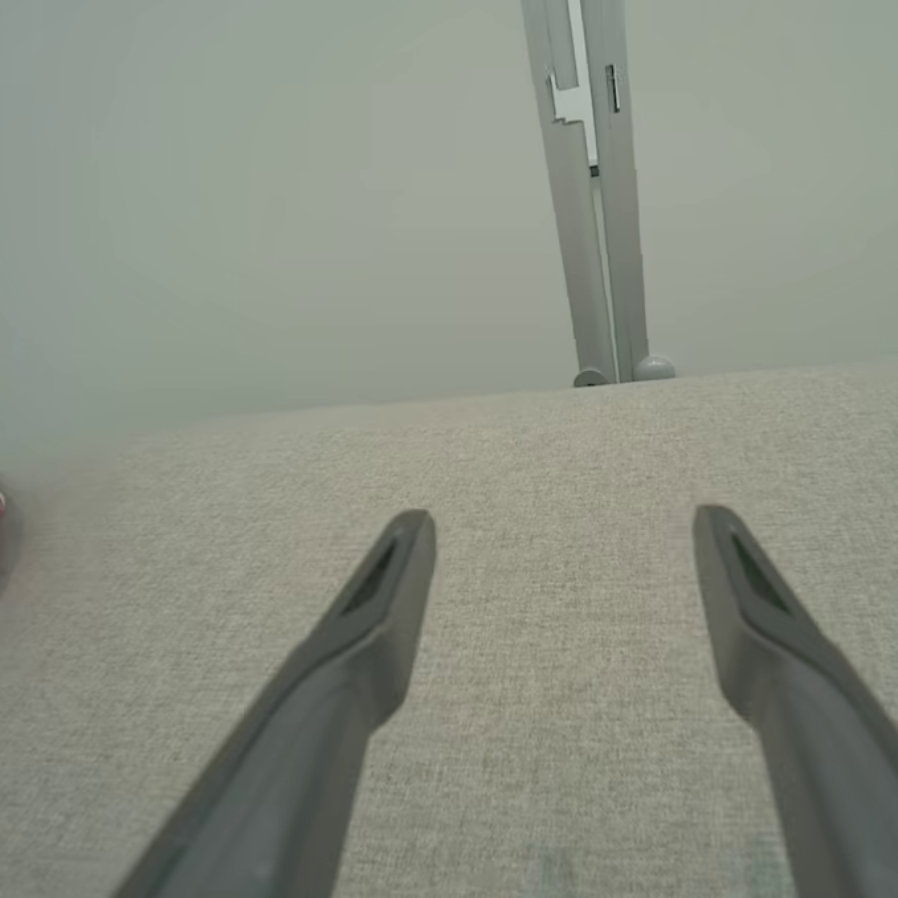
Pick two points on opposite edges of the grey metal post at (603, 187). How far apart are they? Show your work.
Physical size ≈ 7.7 cm
Opposite edges: (550, 195), (637, 183)
Size in the image = √((637 − 550)² + (195 − 183)²) = 88 px
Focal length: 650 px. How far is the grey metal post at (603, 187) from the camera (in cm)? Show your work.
Distance from the camera = focal length × physical size ÷ size in the image = 650 × 7.7 ÷ 88 = 56.9 cm
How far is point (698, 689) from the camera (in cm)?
19.0
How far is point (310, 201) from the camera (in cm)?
61.4
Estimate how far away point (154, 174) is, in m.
0.615
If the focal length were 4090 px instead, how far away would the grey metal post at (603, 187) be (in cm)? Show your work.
Distance from the camera = focal length × physical size ÷ size in the image = 4090 × 7.7 ÷ 88 = 357.9 cm
